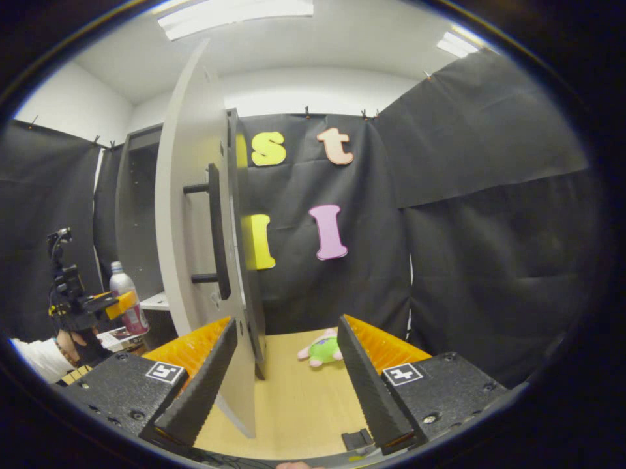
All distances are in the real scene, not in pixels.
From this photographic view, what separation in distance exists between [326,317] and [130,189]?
1.069 metres

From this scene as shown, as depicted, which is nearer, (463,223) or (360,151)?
(463,223)

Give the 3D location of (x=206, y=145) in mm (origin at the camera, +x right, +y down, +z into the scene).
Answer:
(-152, -151, 256)

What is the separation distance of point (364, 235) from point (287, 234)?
389 mm

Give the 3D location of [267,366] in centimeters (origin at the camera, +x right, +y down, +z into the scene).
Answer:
(-14.8, 54.1, 60.8)

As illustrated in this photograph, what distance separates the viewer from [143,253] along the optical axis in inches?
19.73

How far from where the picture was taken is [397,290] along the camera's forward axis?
3.423 feet

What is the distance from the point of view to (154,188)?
582 millimetres

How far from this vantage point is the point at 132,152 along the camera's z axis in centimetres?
42.1

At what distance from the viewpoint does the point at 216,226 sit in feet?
0.587

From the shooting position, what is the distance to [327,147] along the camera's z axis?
3.521 feet

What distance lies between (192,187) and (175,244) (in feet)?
0.210

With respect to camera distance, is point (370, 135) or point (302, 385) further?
point (370, 135)

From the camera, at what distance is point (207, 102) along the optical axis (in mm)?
243

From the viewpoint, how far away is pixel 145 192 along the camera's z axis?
528 mm

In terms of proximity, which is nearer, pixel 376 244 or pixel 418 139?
pixel 418 139

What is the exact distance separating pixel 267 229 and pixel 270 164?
40.3 cm

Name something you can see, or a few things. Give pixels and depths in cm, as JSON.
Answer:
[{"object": "plush toy", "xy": [322, 348], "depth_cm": 61.3}, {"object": "wooden table", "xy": [293, 397], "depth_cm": 42.7}]
